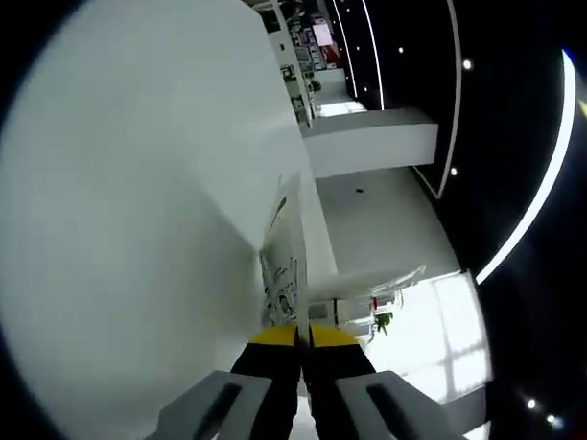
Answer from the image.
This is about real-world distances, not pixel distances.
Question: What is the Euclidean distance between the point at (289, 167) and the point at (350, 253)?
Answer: 246.8cm

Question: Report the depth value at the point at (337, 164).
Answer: 276.1cm

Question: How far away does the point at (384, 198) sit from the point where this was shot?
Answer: 314.3cm

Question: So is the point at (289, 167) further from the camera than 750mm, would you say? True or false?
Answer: false

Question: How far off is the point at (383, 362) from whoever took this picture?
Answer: 177.3cm

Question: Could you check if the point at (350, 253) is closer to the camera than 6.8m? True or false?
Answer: true

